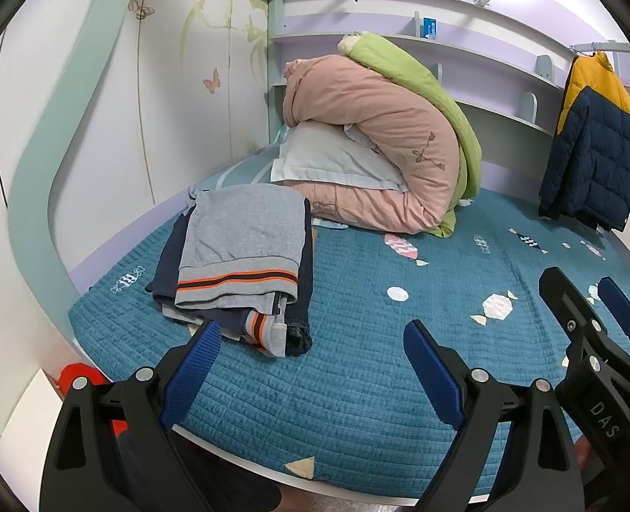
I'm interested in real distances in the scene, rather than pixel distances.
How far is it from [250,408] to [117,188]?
1.802 feet

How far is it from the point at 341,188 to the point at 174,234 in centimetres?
39.9

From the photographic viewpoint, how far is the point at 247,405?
277 mm

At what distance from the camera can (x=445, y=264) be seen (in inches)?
21.46

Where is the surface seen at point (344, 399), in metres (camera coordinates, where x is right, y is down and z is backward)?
(0.040, 0.189, -0.295)

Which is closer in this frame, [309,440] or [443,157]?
[309,440]

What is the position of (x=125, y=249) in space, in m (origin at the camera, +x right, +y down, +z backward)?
(-0.462, -0.016, -0.492)

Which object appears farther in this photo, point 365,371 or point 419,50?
point 419,50

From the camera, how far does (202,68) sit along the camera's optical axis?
22.44 inches

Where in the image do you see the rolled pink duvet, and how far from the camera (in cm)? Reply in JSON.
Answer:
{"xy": [433, 169], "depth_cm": 52.9}

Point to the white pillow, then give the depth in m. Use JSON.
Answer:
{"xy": [332, 160], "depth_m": 0.601}

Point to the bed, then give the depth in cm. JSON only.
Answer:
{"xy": [353, 380], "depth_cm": 31.8}

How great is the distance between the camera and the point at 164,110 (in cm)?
51.0

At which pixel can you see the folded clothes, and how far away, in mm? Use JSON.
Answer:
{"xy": [241, 268], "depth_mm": 345}

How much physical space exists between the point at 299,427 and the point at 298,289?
192 mm

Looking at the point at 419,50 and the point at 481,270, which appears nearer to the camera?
the point at 481,270

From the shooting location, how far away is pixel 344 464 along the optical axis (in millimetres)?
220

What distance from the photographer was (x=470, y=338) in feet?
1.209

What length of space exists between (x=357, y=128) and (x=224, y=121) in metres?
0.493

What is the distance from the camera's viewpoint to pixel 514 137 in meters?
0.793

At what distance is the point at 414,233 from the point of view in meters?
0.602
